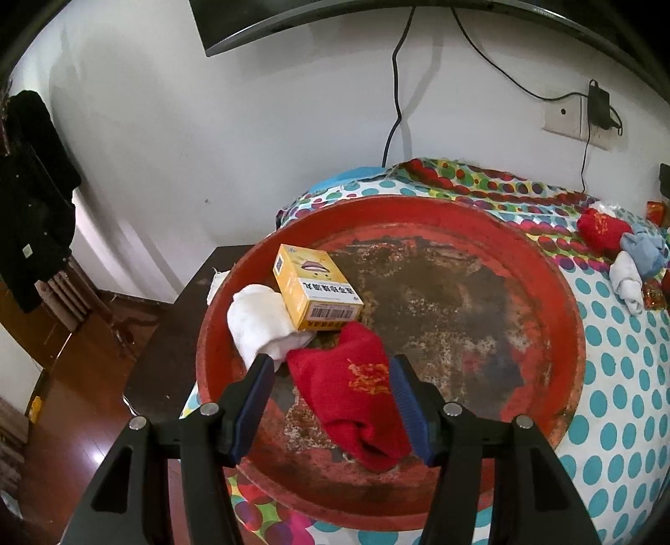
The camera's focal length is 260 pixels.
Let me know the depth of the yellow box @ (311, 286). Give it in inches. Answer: 7.7
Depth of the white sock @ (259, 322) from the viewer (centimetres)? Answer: 18.6
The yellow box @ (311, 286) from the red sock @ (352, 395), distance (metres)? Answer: 0.095
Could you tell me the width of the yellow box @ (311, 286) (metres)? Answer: 0.057
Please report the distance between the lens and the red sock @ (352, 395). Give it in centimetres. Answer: 12.3
